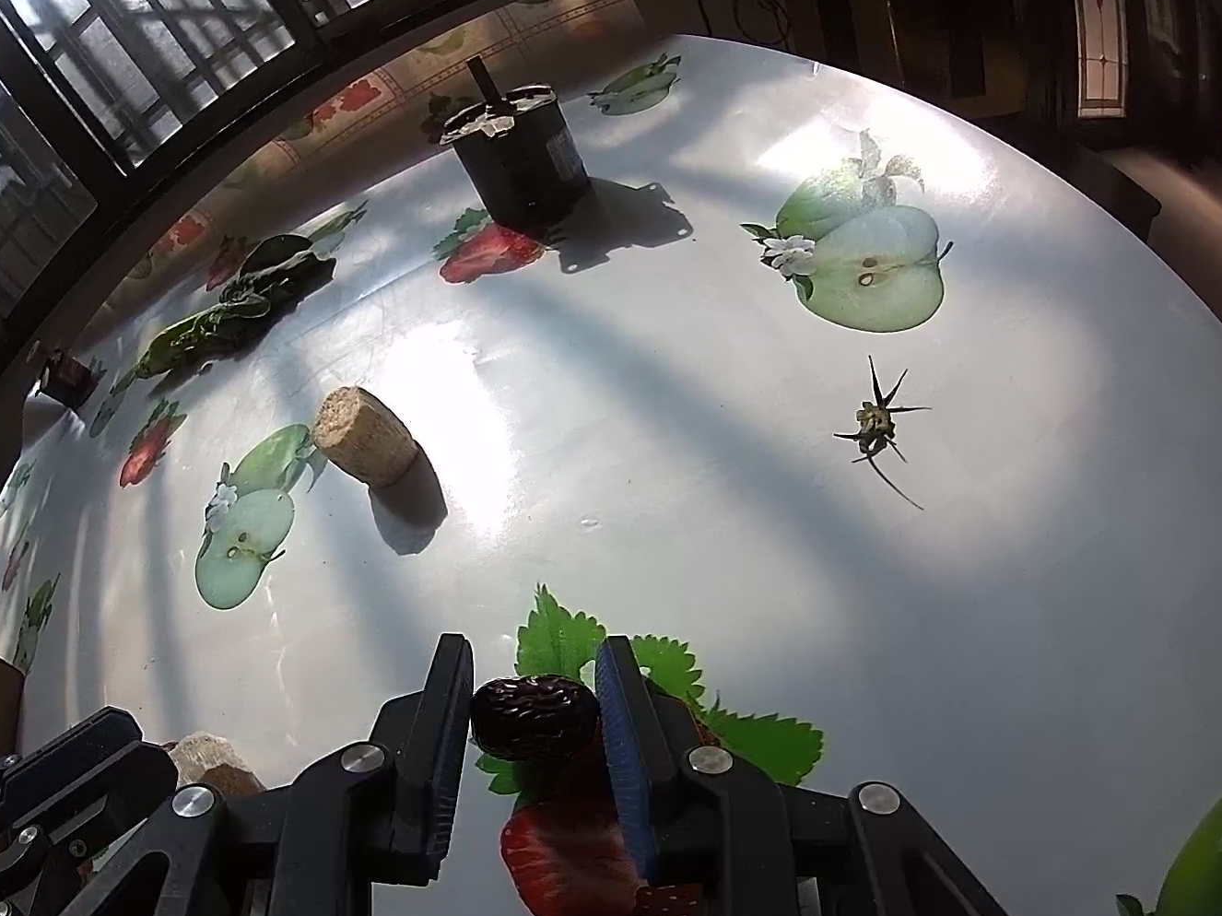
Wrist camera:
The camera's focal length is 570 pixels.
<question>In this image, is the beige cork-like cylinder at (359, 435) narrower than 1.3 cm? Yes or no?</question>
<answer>no</answer>
